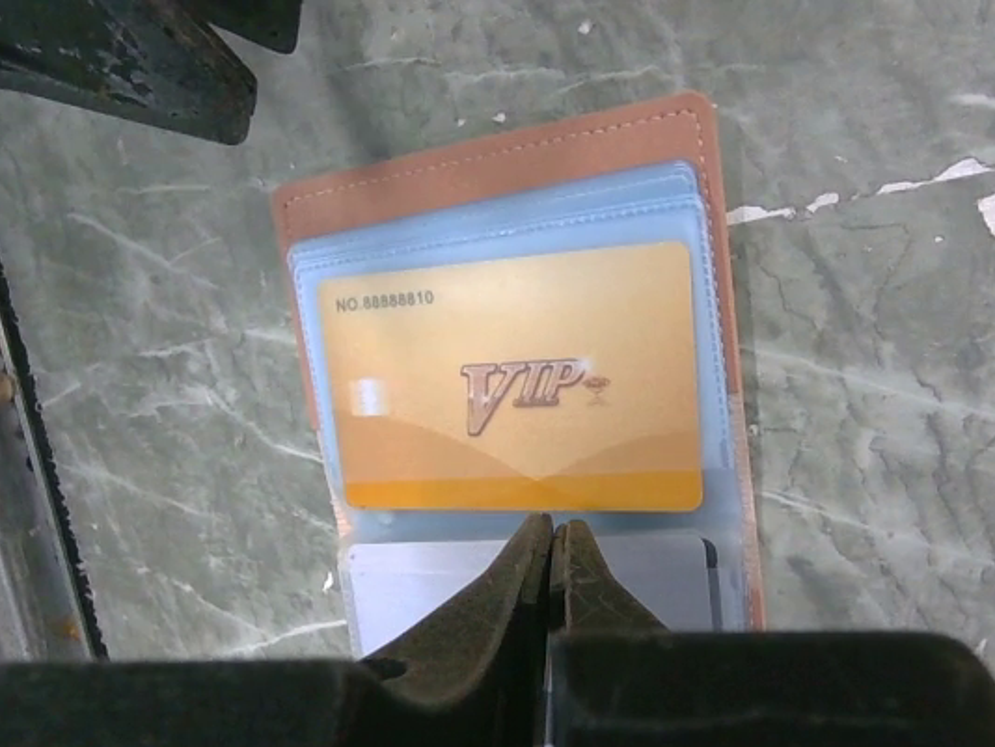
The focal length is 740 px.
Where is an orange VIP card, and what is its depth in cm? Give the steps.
Pixel: (515, 382)
Edge pixels: (503, 260), (519, 509)
Size in the image = √((519 - 503)² + (509 - 260)²) = 250 px
Physical size ≈ 5.3 cm
Distance = focal length · physical size / size in the image = 740 · 5.3 / 250 = 15.7 cm
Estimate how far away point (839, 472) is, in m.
0.150
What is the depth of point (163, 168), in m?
0.188
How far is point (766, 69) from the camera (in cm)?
14.1
